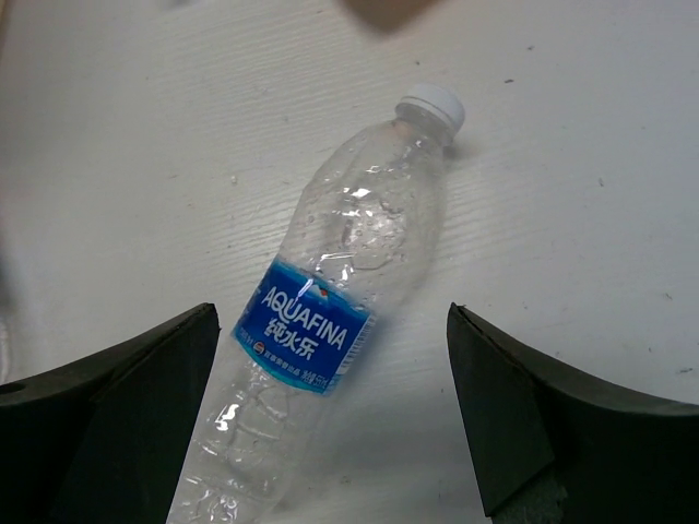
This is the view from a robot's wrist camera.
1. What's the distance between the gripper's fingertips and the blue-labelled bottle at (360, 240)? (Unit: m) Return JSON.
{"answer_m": 0.046}
